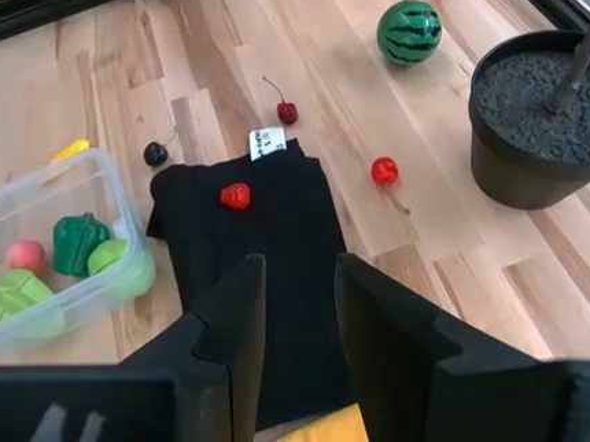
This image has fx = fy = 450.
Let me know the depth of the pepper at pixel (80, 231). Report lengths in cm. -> The depth is 38.5 centimeters.
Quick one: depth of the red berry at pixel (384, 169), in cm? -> I'd say 39.0 centimeters.
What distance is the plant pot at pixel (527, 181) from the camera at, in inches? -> The camera is 12.6 inches from the plant pot at pixel (527, 181).
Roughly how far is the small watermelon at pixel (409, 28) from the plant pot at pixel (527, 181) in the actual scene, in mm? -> Looks like 189 millimeters.
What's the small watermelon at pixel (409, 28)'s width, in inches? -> I'd estimate 2.3 inches.
